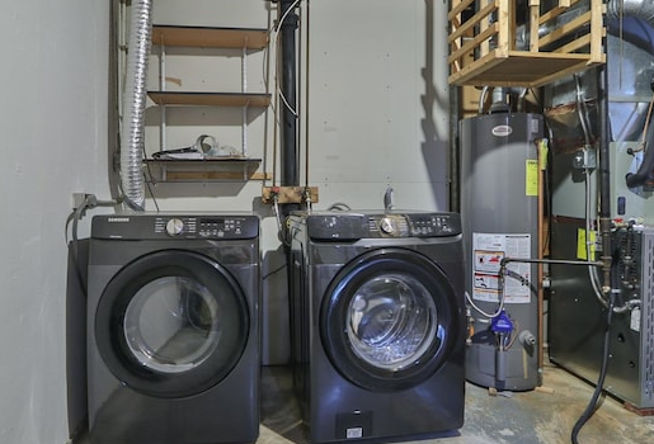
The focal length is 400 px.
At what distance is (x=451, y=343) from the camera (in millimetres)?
1630

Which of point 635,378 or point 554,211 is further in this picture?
point 554,211

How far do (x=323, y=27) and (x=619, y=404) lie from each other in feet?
8.41

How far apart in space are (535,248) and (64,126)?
225cm

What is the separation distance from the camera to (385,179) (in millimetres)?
2553

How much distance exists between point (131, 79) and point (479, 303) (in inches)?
82.3

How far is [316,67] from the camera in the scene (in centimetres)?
246

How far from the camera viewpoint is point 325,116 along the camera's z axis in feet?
8.13

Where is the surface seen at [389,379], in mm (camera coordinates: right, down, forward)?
(238, 614, 1558)

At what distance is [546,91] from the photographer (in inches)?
98.0

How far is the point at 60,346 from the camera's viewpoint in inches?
56.3

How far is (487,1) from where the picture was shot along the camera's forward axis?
7.01 feet

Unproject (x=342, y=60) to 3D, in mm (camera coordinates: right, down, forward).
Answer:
(88, -1004, 2492)

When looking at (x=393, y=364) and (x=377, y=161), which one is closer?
(x=393, y=364)

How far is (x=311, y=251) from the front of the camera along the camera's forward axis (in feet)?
4.99

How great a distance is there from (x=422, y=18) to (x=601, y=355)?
217 centimetres

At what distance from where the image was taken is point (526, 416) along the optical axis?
189cm

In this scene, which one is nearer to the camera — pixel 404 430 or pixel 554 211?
pixel 404 430

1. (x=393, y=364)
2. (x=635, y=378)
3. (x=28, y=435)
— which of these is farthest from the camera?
(x=635, y=378)

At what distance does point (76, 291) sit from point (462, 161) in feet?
6.66

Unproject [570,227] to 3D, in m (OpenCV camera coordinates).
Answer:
(1.34, 0.03, 2.30)

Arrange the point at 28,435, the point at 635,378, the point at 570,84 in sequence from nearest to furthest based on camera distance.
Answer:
1. the point at 28,435
2. the point at 635,378
3. the point at 570,84

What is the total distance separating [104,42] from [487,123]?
201 centimetres
